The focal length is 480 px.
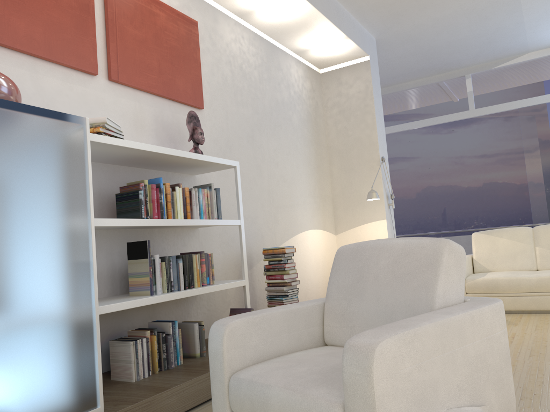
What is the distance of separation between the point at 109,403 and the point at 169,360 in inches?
24.3

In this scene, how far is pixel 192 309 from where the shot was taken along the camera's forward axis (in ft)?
12.4

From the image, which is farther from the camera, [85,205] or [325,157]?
[325,157]

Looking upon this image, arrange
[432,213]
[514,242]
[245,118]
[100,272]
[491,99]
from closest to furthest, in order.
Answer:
[100,272]
[245,118]
[514,242]
[432,213]
[491,99]

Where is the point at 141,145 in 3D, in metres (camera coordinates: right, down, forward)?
(-0.81, -0.37, 2.89)

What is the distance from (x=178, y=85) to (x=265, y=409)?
2876 millimetres

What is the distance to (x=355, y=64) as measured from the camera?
20.7ft

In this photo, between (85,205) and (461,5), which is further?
(461,5)

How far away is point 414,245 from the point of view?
80.2 inches

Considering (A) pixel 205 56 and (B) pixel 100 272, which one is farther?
(A) pixel 205 56

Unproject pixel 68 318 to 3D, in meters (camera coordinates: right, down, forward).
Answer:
(-0.91, 0.49, 2.09)

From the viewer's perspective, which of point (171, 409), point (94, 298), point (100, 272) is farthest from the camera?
point (100, 272)

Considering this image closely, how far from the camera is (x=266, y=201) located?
493 cm

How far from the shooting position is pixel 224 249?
13.9 feet

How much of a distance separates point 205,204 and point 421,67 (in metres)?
5.70

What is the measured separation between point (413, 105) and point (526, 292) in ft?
19.3

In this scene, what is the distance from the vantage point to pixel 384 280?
81.4 inches

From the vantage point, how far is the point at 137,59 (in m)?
3.53

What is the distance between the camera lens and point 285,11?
4.85m

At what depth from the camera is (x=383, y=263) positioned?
211 centimetres

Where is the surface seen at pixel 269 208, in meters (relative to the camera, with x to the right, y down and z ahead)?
(-0.05, 0.03, 4.98)

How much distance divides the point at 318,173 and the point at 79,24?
11.8ft

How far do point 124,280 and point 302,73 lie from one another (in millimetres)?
3834
